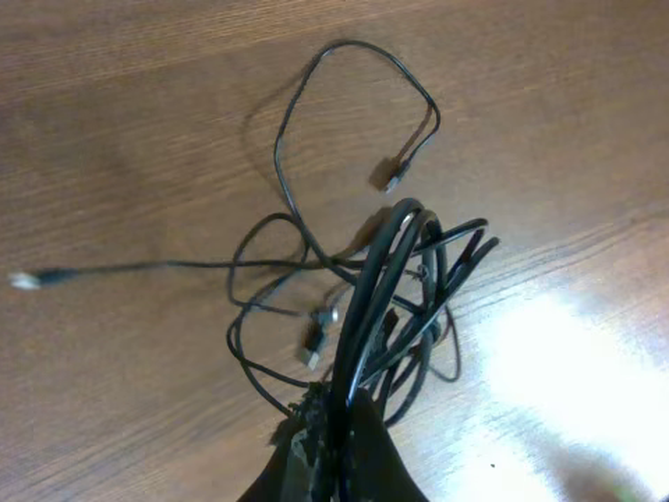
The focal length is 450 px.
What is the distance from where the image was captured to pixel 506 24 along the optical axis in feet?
1.368

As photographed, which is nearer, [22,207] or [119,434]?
[22,207]

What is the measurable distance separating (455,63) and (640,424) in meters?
0.430

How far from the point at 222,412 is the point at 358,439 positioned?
31.2cm

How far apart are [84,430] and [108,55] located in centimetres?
26.8

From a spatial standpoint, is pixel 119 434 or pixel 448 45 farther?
pixel 448 45

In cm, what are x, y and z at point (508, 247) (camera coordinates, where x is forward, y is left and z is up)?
(42.3, -16.4, 0.3)

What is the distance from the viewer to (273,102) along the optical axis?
35.8cm

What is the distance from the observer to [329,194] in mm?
373

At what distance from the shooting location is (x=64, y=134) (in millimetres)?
317

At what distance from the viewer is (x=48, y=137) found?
1.033ft

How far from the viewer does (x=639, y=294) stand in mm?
473

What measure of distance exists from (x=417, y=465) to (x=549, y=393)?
154 mm

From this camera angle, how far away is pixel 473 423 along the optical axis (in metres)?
0.418

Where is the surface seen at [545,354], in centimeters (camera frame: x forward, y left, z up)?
(44.0, -20.9, -10.3)

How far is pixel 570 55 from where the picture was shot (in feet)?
1.440

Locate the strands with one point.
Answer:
(379, 301)

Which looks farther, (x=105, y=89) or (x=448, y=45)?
(x=448, y=45)
